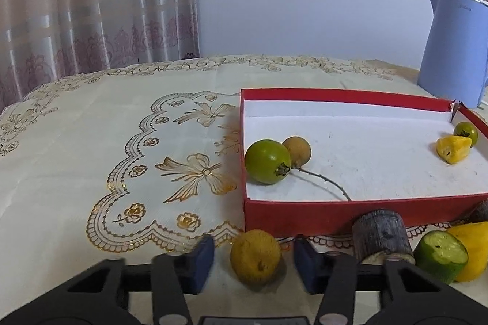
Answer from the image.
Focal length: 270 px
Adding atmospheric haze in post, where far objects fade toward gray, which of the blue kettle or the green round fruit located at <267, 159> would fade more toward gray?

The blue kettle

If the blue kettle and the green round fruit located at <267, 159> were lined up directly in front of the lens without changing how far each is from it, which would stay fully visible, the blue kettle or the green round fruit located at <267, 159>?

The green round fruit

Would nudging the blue kettle rightward in the camera's view give it more room from the green round fruit located at <267, 159>?

Yes

Cropping in from just one edge, from which edge, bottom or top, would the blue kettle survive longer than the green round fruit located at <267, 159>?

Bottom

Would a person facing the camera see the green round fruit located at <267, 159> to the left of the blue kettle?

No

If this photo were rotated 180 degrees, which would then sit nearer the top edge, the blue kettle or the green round fruit located at <267, 159>?

The green round fruit

